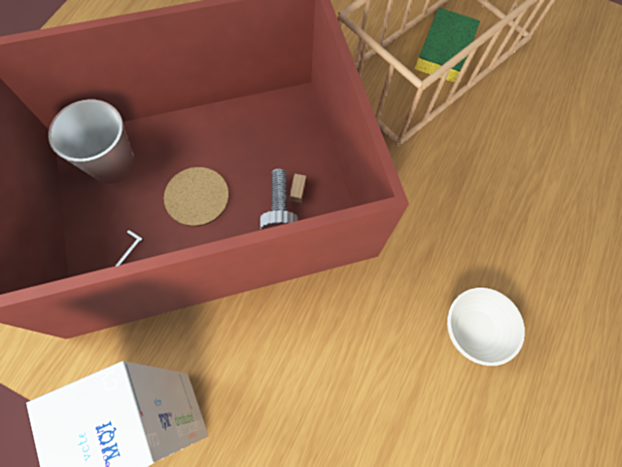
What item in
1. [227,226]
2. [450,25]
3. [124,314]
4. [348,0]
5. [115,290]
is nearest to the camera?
[115,290]

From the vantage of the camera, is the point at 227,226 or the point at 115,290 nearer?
the point at 115,290

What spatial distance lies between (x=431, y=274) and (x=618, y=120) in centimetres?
39.5

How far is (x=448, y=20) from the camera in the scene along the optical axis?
684 millimetres

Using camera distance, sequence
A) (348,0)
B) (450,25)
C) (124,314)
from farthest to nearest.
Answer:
(348,0) > (450,25) > (124,314)

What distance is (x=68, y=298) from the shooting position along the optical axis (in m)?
0.40

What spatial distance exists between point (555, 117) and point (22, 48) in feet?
2.33

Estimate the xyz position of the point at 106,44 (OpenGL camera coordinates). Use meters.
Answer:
(-0.236, 0.218, -0.506)

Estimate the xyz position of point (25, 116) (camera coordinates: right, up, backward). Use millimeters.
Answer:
(-356, 146, -549)

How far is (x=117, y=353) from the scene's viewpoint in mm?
527

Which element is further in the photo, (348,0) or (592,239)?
(348,0)

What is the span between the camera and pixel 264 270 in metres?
0.49

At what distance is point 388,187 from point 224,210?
0.818 feet

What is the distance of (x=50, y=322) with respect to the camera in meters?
0.45

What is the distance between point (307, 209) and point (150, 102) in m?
0.27

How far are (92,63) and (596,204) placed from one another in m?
0.69

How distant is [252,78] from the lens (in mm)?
625

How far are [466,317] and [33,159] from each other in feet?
1.88

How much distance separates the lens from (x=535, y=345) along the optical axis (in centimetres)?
54.6

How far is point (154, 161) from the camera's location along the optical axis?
61.4 centimetres

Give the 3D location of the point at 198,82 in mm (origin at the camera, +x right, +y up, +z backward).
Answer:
(-154, 208, -603)

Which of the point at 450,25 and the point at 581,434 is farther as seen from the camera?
the point at 450,25

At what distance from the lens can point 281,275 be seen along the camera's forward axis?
53.4 cm
